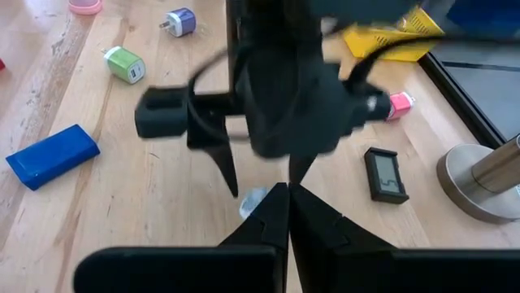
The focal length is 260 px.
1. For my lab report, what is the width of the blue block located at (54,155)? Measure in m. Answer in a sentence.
A grasp on the blue block located at (54,155) requires a jaw opening of about 0.036 metres.
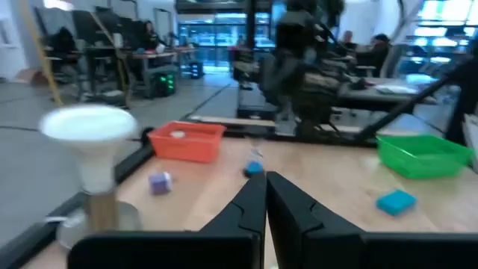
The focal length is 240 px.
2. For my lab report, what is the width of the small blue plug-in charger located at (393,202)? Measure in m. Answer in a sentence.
A grasp on the small blue plug-in charger located at (393,202) requires a jaw opening of about 0.036 metres.
